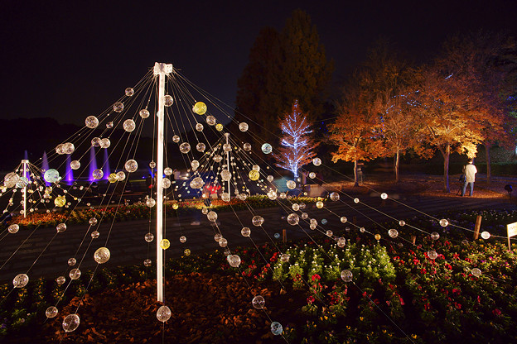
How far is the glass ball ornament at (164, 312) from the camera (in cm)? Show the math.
Edges: (163, 305), (163, 322)
Real size ≈ 20.5 cm
Apparent size = 322 − 305 = 17 px
Focal length ≈ 280 px
Depth = focal length × real size / apparent size = 280 × 20.5 / 17 = 337.6 cm
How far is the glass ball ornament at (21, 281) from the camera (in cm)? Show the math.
Edges: (12, 280), (29, 280)
Real size ≈ 22.4 cm
Apparent size = 29 − 12 = 17 px
Depth = focal length × real size / apparent size = 280 × 22.4 / 17 = 368.9 cm
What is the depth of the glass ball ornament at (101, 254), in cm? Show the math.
Edges: (101, 247), (101, 264)
Real size ≈ 23.0 cm
Apparent size = 264 − 247 = 17 px
Depth = focal length × real size / apparent size = 280 × 23.0 / 17 = 378.8 cm
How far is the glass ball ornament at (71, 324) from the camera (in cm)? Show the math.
Edges: (71, 314), (71, 332)
Real size ≈ 22.1 cm
Apparent size = 332 − 314 = 18 px
Depth = focal length × real size / apparent size = 280 × 22.1 / 18 = 343.8 cm
